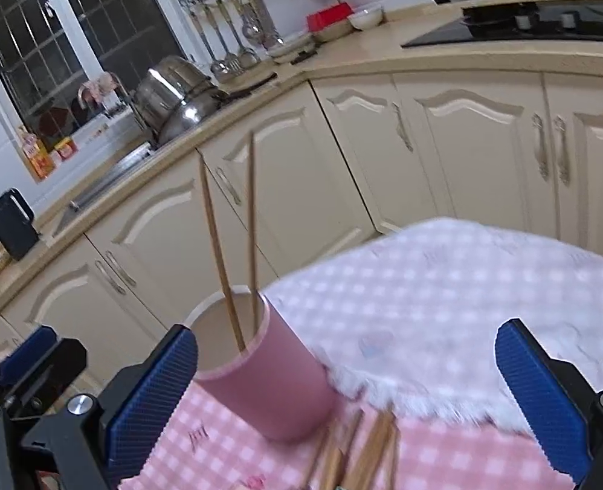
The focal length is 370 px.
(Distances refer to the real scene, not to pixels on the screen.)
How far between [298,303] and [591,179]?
1.865 feet

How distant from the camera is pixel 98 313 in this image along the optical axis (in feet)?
3.51

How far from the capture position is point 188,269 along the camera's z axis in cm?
118.0

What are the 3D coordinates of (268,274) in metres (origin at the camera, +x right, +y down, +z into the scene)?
(-0.118, 0.106, 1.334)

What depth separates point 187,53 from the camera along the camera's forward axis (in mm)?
1502

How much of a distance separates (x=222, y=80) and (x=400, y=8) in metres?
0.84

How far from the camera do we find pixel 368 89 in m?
0.94

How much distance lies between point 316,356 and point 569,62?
22.01 inches

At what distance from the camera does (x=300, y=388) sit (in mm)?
261

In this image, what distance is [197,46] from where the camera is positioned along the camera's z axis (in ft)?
4.83

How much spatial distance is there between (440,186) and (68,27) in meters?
1.67

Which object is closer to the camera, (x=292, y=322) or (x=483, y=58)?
(x=292, y=322)

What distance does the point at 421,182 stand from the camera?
1.03m

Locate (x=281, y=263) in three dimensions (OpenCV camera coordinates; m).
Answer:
(-0.071, 0.067, 1.352)

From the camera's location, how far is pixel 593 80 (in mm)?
406

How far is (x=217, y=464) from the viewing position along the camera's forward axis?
29.0cm

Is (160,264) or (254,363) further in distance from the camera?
(160,264)

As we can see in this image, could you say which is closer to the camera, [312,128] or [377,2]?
[312,128]

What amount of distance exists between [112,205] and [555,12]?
4.013 feet

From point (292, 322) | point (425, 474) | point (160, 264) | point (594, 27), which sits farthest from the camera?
point (160, 264)

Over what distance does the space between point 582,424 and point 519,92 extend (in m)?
0.68

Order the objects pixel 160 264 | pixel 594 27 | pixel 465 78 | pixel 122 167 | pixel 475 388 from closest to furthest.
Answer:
pixel 475 388, pixel 594 27, pixel 465 78, pixel 160 264, pixel 122 167

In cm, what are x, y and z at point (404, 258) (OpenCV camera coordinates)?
(10.7, 1.5, 37.9)
